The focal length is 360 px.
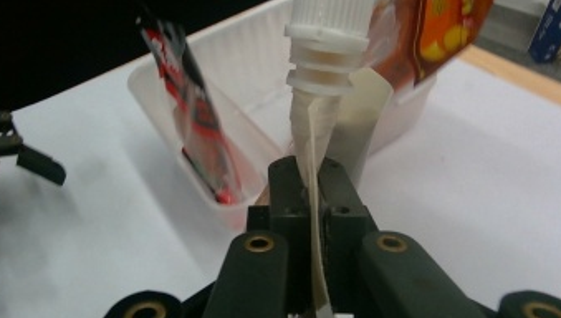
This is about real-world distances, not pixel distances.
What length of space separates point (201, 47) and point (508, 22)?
1684 mm

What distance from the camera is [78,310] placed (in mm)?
256

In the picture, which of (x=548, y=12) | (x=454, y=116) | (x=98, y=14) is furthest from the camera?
(x=548, y=12)

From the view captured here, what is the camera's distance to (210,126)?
223mm

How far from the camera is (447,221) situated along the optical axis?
27.4 cm

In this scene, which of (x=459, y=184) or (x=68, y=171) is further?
(x=68, y=171)

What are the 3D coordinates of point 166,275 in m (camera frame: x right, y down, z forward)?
(-0.086, 0.088, 0.267)

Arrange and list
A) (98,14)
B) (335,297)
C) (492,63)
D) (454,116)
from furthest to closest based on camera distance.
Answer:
(98,14) > (492,63) > (454,116) > (335,297)

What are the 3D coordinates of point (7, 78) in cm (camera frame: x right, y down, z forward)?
(-65.7, -19.4, 84.7)

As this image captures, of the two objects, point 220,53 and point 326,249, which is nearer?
point 326,249

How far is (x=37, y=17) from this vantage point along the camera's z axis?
0.84m

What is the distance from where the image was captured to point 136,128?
38.0cm

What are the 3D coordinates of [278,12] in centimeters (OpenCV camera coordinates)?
(-0.2, -13.8, 34.0)

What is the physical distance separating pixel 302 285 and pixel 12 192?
1.198ft

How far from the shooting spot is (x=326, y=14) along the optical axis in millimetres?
87

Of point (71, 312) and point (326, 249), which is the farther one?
point (71, 312)

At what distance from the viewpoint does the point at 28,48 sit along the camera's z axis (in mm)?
852

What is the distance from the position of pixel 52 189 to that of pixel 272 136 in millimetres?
216

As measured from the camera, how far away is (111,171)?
34.2 centimetres

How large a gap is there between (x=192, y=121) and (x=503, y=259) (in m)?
0.23

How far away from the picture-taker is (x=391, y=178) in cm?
30.5

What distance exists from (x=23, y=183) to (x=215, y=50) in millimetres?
228

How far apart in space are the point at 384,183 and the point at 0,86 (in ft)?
3.13
